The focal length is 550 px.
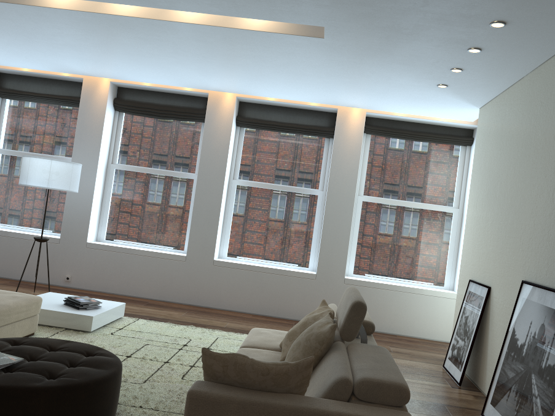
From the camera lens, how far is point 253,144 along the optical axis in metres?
8.05

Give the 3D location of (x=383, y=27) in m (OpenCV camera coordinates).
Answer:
(0.85, -1.44, 4.33)

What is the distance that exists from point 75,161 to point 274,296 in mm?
3426

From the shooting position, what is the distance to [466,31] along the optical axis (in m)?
4.16

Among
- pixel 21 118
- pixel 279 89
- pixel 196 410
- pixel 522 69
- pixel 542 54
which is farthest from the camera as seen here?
pixel 21 118

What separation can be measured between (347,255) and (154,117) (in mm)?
3472

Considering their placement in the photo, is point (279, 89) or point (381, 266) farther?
point (381, 266)

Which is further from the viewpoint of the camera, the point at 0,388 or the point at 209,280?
the point at 209,280

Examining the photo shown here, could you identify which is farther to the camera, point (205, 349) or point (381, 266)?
point (381, 266)

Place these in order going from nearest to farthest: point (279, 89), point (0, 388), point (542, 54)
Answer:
point (0, 388)
point (542, 54)
point (279, 89)

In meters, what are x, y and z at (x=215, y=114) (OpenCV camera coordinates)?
(-0.88, -1.32, 7.72)

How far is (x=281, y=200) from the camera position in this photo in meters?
7.95

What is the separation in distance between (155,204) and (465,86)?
465 centimetres

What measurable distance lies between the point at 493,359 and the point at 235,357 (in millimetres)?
3342

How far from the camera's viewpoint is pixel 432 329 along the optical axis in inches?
292

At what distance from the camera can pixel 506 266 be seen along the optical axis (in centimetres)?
489

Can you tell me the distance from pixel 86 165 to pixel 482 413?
602 cm

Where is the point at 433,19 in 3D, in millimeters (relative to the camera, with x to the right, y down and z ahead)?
(1162, -1405, 4020)

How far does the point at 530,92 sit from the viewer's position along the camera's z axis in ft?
15.9

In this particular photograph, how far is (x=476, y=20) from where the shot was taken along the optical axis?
12.9ft

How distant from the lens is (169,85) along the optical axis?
24.7 ft

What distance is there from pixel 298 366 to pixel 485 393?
3.30 metres

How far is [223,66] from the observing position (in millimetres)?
6180
